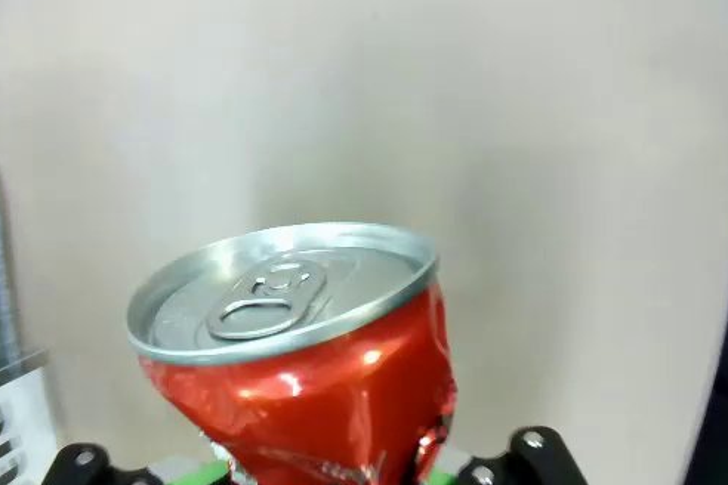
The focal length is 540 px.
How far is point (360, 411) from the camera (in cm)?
9.6
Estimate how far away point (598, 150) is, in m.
0.19
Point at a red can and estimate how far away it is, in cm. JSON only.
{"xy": [295, 337], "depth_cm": 9.6}
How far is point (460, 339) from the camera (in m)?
0.21
